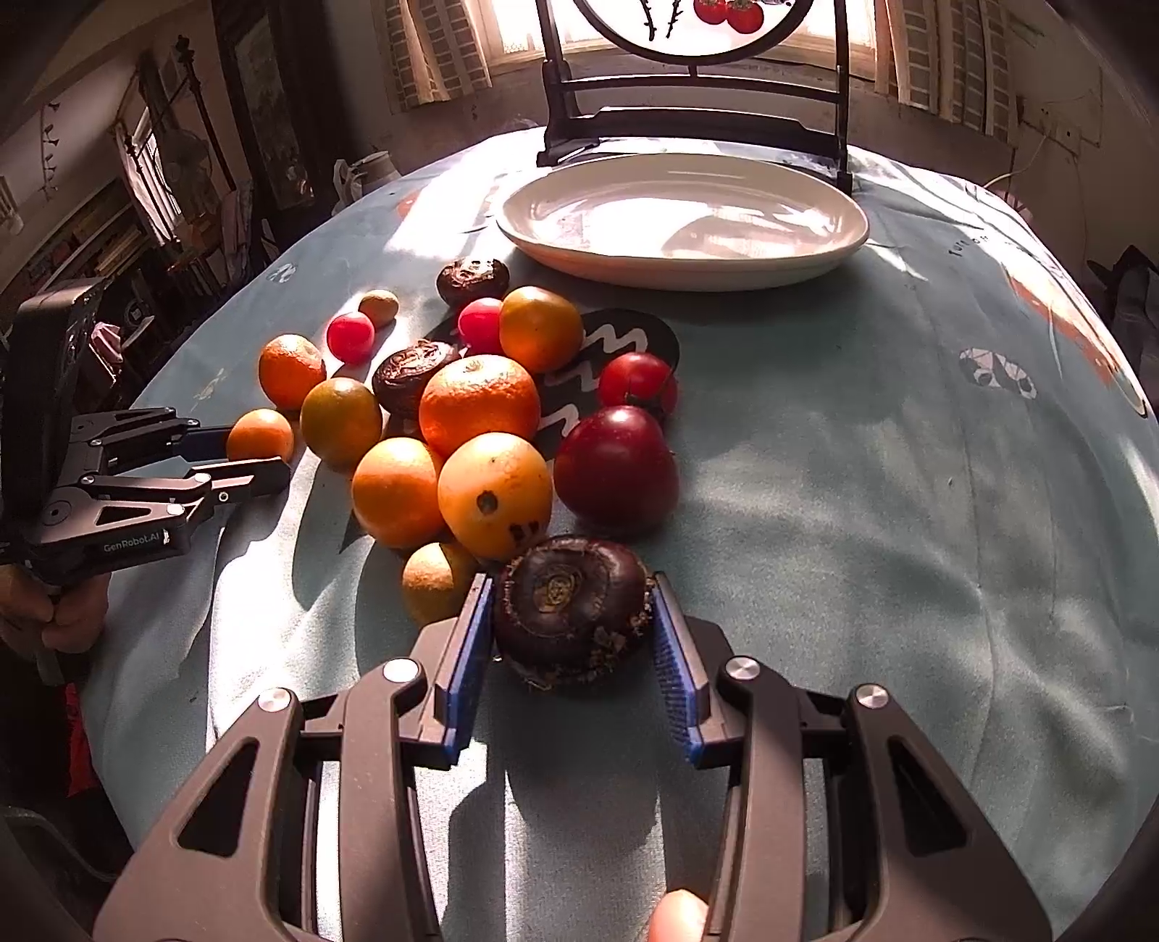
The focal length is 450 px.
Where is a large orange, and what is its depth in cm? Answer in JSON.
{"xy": [480, 393], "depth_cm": 14.9}
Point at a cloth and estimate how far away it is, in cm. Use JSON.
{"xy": [915, 446], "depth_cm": 14.3}
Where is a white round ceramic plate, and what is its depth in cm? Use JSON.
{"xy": [637, 220], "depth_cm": 28.7}
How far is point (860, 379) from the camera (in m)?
0.169
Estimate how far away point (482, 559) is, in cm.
13.3
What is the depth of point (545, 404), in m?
0.195
